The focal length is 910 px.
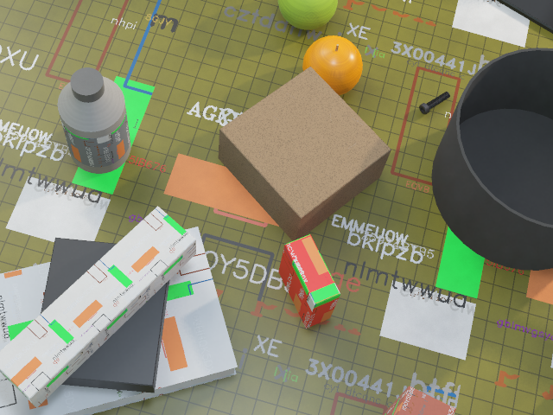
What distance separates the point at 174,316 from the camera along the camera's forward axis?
861 mm

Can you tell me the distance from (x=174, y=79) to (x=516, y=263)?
0.41m

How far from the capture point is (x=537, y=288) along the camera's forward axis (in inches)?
36.74

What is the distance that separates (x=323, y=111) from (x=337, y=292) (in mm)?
196

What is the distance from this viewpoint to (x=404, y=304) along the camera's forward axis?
0.92 meters

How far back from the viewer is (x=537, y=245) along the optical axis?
87.8cm

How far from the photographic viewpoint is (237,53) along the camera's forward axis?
1.02 metres

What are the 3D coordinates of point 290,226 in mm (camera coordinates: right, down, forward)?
(14, 19, 911)

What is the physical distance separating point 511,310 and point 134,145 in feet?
1.40

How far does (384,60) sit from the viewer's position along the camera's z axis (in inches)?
40.68

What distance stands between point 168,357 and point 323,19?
411 millimetres

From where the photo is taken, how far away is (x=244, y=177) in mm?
935

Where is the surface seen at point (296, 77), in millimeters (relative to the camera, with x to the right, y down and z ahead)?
(21, -134, 938)

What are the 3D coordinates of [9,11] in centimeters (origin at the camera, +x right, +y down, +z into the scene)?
(-29.7, -21.7, 102.0)

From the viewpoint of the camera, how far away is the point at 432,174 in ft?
3.19

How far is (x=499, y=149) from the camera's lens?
39.08 inches

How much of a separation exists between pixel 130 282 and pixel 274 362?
169mm
